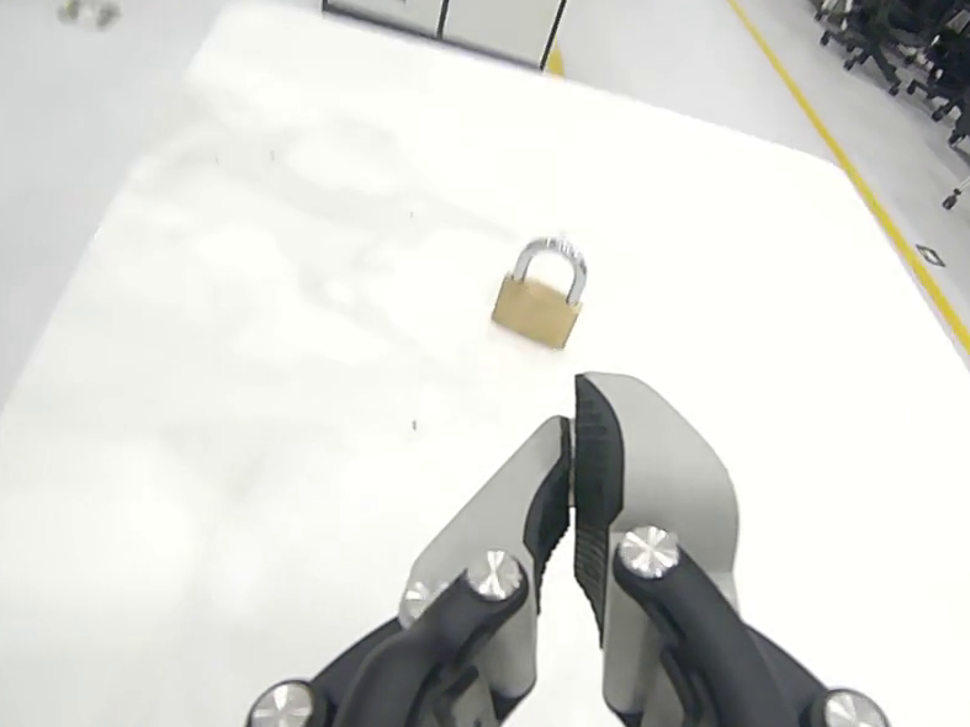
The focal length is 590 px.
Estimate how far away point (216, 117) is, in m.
0.369
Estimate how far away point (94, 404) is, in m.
0.235
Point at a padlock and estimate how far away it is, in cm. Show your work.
Position in the image: (541, 300)
Edge pixels: (508, 273), (580, 304)
Size in pixels = √((580 - 508)² + (304 - 273)²) = 78 px
Actual size ≈ 4.1 cm
Depth = focal length · actual size / size in pixels = 590 · 4.1 / 78 = 31.0 cm
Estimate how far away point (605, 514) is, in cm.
9.5
